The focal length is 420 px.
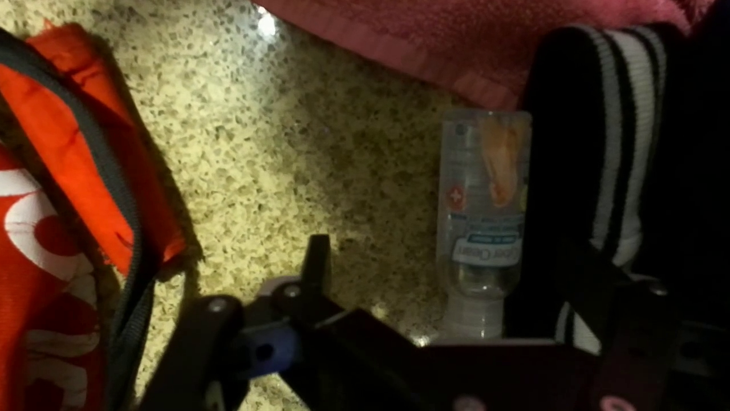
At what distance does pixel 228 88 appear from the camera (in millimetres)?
184

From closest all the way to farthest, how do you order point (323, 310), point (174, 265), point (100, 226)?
1. point (323, 310)
2. point (100, 226)
3. point (174, 265)

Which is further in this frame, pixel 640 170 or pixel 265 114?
pixel 265 114

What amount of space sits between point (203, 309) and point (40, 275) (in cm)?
10.1

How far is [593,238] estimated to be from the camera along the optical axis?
0.15m

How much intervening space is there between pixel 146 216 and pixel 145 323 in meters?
0.04

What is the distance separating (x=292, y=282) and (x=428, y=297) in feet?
0.34

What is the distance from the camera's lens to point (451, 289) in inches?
6.87

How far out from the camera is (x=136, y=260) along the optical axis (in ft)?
0.52

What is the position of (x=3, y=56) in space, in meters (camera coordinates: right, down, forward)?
(-0.126, -0.052, 0.145)

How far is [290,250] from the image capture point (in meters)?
0.20

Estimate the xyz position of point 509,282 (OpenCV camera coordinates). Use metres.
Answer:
(0.057, 0.031, 0.169)

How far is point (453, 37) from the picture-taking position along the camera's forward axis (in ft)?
0.55

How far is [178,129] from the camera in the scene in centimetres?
18.7

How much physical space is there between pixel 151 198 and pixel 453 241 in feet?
0.41

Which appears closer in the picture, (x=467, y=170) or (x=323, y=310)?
(x=323, y=310)

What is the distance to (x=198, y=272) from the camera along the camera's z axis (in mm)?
199
